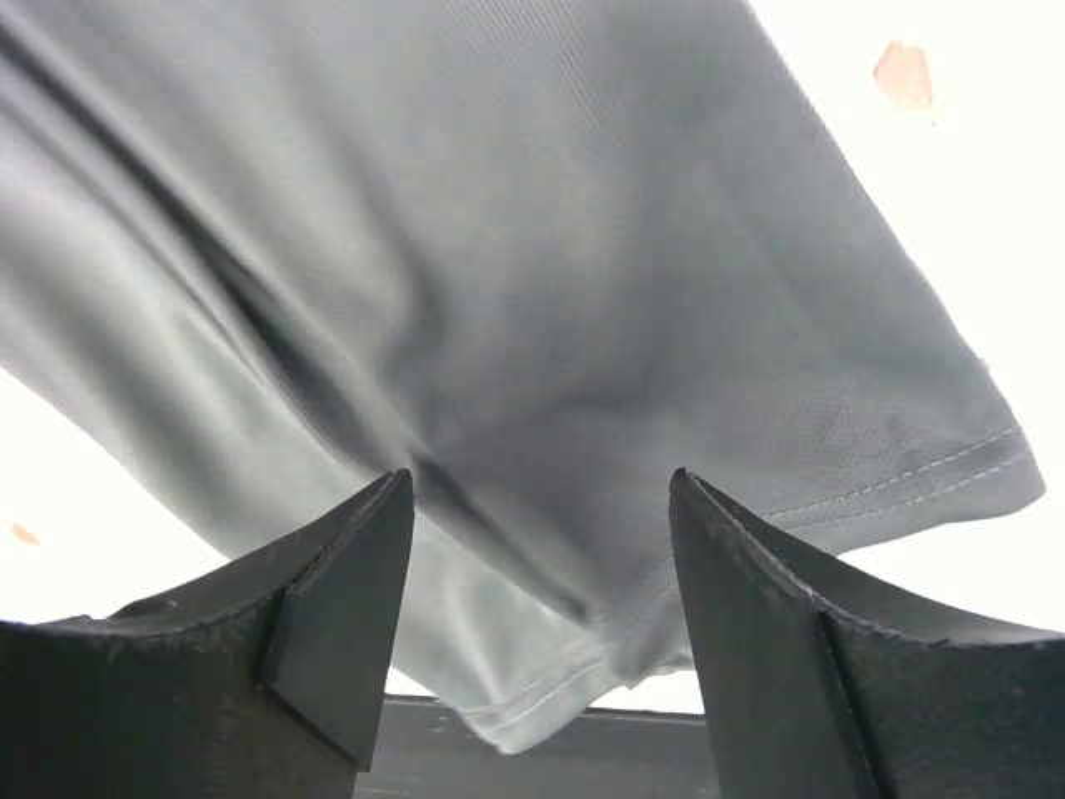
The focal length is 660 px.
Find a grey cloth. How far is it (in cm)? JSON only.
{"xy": [541, 257], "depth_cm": 14.7}
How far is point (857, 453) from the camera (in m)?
0.158
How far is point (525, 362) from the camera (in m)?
0.163
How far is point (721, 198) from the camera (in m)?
0.138
